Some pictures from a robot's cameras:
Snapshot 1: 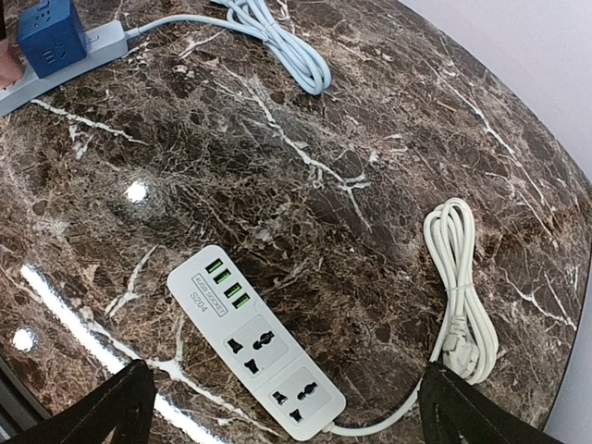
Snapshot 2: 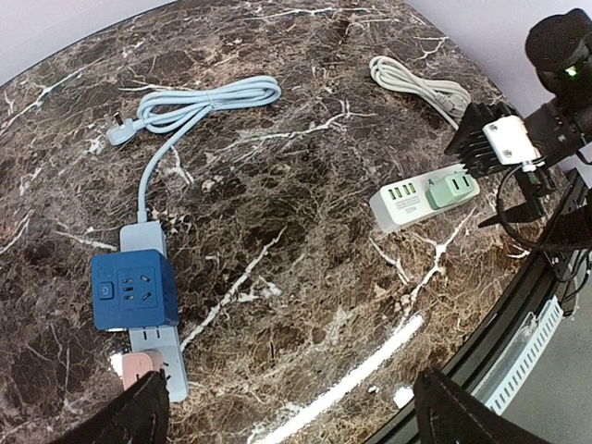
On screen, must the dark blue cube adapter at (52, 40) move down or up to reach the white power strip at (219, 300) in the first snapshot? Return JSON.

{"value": "down"}

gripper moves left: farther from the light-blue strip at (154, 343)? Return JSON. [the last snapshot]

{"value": false}

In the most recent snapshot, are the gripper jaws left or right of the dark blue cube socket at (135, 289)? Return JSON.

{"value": "right"}

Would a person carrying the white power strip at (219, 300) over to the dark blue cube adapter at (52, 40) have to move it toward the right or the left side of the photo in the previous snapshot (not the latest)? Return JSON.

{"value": "left"}

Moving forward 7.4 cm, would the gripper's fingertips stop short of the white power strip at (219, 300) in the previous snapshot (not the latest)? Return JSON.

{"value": true}

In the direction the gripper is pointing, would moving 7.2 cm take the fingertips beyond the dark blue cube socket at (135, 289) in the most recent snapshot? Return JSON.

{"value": false}

